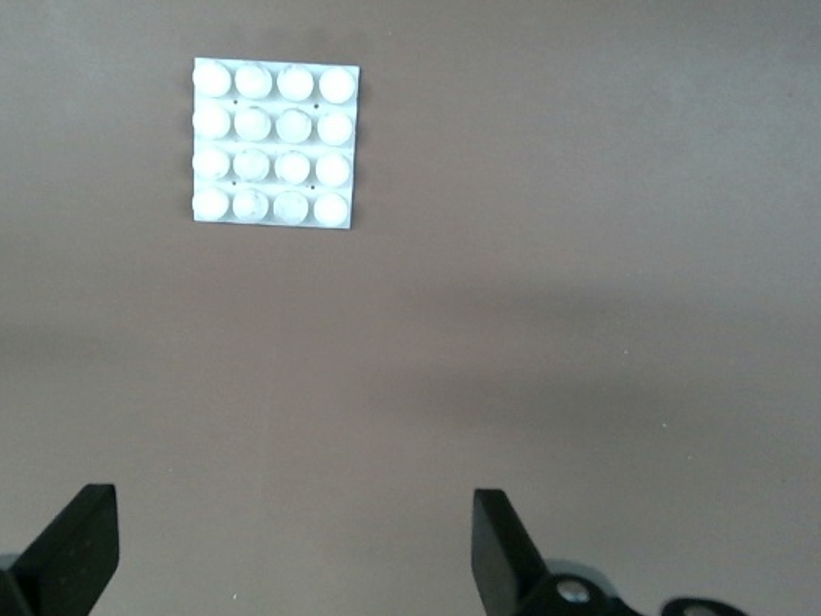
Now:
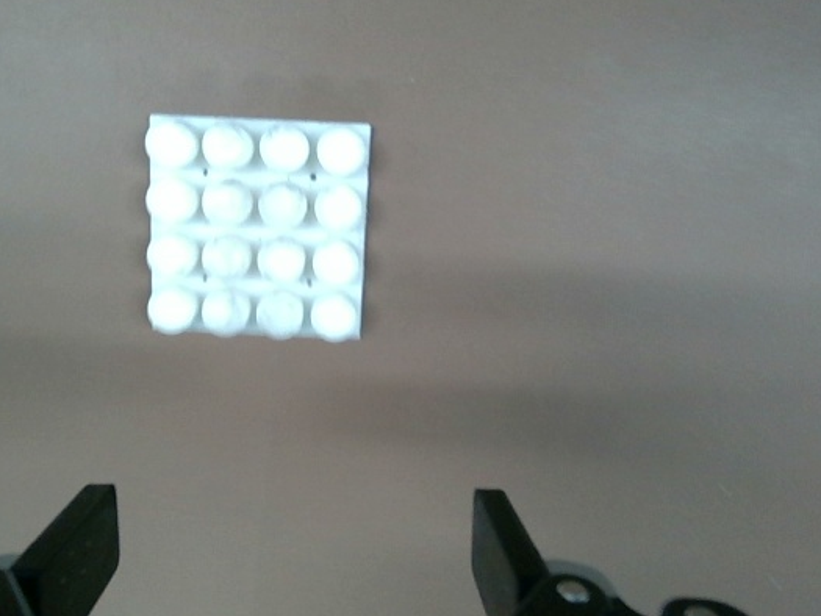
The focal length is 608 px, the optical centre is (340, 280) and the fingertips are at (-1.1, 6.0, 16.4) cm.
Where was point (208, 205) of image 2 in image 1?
[239, 125]
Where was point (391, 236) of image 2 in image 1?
[375, 152]
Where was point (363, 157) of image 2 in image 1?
[353, 91]
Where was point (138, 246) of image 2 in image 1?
[184, 158]
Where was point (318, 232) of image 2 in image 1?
[320, 147]
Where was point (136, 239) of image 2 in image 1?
[182, 153]
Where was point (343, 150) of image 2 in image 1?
[338, 86]
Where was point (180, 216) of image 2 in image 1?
[217, 134]
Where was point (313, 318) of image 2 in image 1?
[315, 211]
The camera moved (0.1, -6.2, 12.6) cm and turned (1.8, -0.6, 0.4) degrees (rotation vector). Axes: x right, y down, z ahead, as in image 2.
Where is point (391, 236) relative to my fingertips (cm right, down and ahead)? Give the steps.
Same point in image 1: (375, 152)
Lens distortion: small
With the camera's turn undone = (375, 152) rotated by (-1.8, 0.6, -0.4) degrees = (380, 171)
Disparity in y = 171 - 236 = -65 px
Pixels from centre = 171 - 280 = -109 px
Depth = (focal length · move down - pixels from centre · move ahead) / disparity = (608 · (-6.2) - (-109) · 12.6) / (-65) = (-3769.6 - (-1373.4)) / (-65) = -2396.2 / (-65) = 36.9 cm
Right of the camera = (x - centre x) · depth / focal length = (391 - 340) · 36.9 / 608 = 3.1 cm
Down from the camera = (y - centre y) · depth / focal length = (236 - 280) · 36.9 / 608 = -2.7 cm
Offset = (right, down, depth) - fingertips = (3.1, -2.7, 36.9) - (-1.1, 6.0, 16.4) = (4.2, -8.7, 20.5) cm
Between the fingers? no
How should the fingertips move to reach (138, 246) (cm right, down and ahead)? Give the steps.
Same point in image 1: (184, 158)
Lens distortion: small
With the camera's turn undone = (184, 158) rotated by (-1.8, 0.6, -0.4) degrees = (191, 179)
Disparity in y = 179 - 246 = -67 px
Pixels from centre = 179 - 280 = -101 px
Depth = (focal length · move down - pixels from centre · move ahead) / disparity = (608 · (-6.2) - (-101) · 12.6) / (-67) = (-3769.6 - (-1272.6)) / (-67) = -2497 / (-67) = 37.3 cm
Right of the camera = (x - centre x) · depth / focal length = (138 - 340) · 37.3 / 608 = -12.4 cm
Down from the camera = (y - centre y) · depth / focal length = (246 - 280) · 37.3 / 608 = -2.1 cm
Offset = (right, down, depth) - fingertips = (-12.4, -2.1, 37.3) - (-1.1, 6.0, 16.4) = (-11.3, -8.1, 20.9) cm
Between the fingers? no
